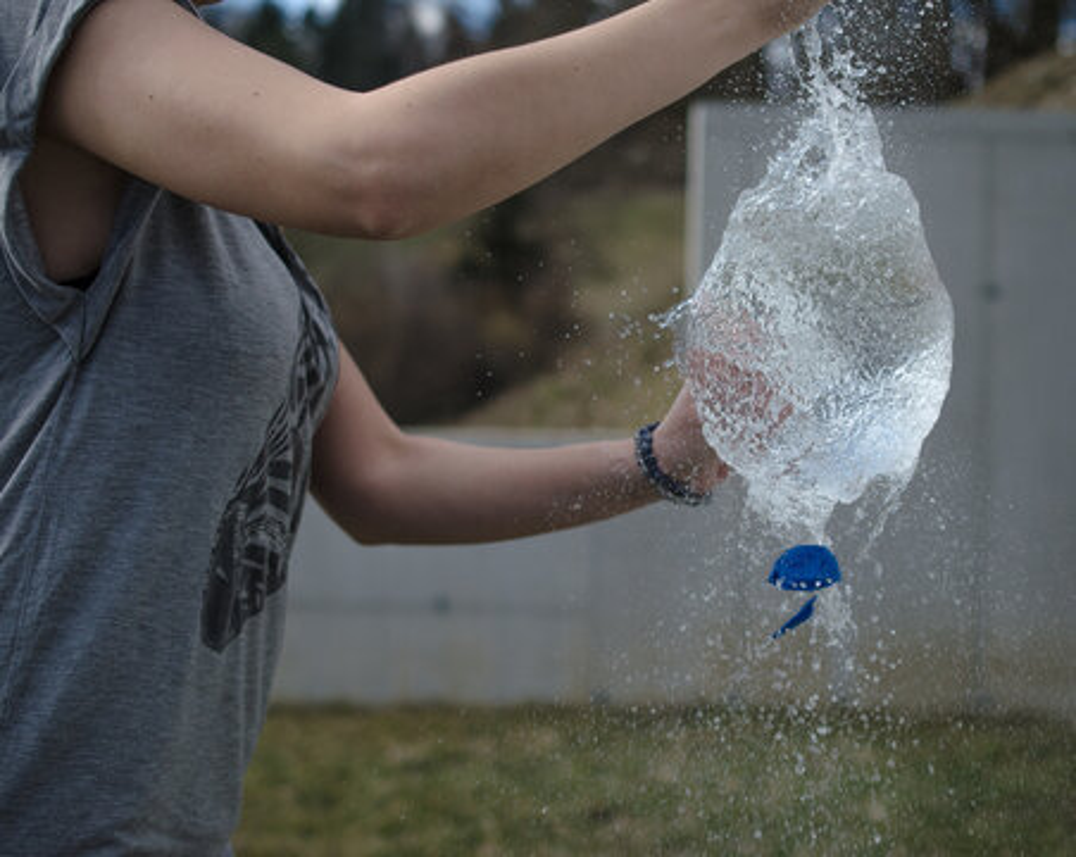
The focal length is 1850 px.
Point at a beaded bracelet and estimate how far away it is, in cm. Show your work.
Pixel: (660, 474)
Edge pixels: (636, 432), (691, 505)
Apparent size = sqrt((691 - 636)**2 + (505 - 432)**2) = 91 px
True size ~ 6.0 cm
Distance = focal length * true size / apparent size = 1850 * 6.0 / 91 = 122.0 cm
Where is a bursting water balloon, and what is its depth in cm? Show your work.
Pixel: (822, 317)
Edge pixels: (803, 536), (836, 51)
Apparent size = sqrt((836 - 803)**2 + (536 - 51)**2) = 486 px
True size ~ 29.8 cm
Distance = focal length * true size / apparent size = 1850 * 29.8 / 486 = 113.4 cm
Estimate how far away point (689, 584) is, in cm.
122.4
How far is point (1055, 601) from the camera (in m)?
1.150
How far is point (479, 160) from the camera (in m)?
0.910
